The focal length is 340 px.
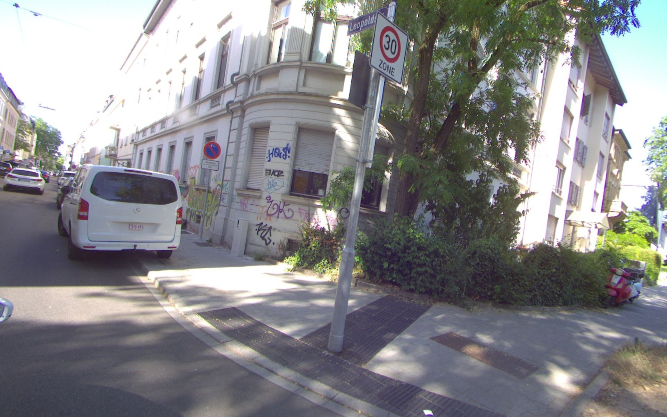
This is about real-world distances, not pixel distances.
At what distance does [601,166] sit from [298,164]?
27.1m

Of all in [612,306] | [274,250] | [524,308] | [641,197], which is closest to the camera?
[524,308]

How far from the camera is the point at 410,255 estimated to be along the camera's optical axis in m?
7.01

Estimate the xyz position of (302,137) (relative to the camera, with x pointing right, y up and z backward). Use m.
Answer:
(-0.89, 2.11, -9.32)

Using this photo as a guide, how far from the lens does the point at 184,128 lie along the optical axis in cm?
1563

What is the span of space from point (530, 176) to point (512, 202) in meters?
11.5

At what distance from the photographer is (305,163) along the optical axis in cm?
930

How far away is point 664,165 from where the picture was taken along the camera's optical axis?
38.0m

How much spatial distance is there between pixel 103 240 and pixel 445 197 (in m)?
6.65

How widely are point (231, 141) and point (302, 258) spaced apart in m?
5.14

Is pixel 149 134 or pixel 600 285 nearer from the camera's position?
pixel 600 285

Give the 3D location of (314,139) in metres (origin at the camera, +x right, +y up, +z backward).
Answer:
(-0.56, 2.04, -9.31)

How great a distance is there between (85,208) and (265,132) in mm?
4992

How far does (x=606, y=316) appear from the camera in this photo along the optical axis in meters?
8.58

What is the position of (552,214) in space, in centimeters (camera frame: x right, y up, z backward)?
(1163, 16, -1836)

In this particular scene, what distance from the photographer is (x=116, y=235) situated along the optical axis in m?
6.48

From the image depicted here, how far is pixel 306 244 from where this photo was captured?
26.4ft

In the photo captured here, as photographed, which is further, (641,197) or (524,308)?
(641,197)

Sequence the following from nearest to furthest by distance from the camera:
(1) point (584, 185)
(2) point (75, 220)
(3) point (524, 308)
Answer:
(2) point (75, 220)
(3) point (524, 308)
(1) point (584, 185)

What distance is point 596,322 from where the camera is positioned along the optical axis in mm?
7496

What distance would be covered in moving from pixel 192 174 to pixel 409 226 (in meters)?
10.4

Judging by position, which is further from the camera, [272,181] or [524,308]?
[272,181]

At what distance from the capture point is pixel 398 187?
8451 mm
